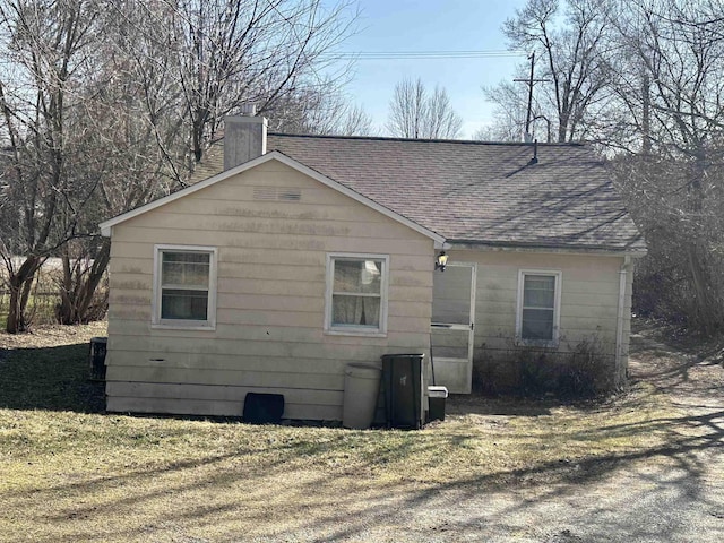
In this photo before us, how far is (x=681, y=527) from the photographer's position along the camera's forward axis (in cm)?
557

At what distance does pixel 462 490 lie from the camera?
20.7ft

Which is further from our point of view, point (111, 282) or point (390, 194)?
point (390, 194)

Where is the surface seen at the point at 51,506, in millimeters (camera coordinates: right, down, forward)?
(-2272, 1718, 5273)

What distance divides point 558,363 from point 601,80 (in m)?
11.6

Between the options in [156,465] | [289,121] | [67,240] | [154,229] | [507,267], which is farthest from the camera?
[289,121]

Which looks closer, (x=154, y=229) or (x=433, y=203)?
(x=154, y=229)

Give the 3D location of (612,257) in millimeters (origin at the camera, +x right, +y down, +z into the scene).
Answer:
(4501, -254, 12945)

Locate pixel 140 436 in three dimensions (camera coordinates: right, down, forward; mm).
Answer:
(-2347, 1747, 7648)

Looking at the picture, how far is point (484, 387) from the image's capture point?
500 inches

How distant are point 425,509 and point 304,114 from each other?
18319 mm

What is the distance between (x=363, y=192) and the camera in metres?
14.4

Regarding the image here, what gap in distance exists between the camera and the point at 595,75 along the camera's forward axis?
87.6 feet

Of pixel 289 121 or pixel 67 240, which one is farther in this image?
pixel 289 121

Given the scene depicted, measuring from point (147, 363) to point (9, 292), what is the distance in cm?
691

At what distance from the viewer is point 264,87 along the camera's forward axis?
17.8m

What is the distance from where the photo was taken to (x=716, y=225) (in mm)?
16828

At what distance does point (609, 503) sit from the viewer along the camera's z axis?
609 centimetres

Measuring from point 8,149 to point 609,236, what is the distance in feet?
39.5

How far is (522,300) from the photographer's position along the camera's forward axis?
43.0 feet

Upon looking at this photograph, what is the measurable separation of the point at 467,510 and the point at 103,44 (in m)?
13.5

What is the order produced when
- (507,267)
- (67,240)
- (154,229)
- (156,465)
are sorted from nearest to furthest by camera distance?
(156,465)
(154,229)
(507,267)
(67,240)

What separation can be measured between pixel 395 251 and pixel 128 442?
4830 millimetres
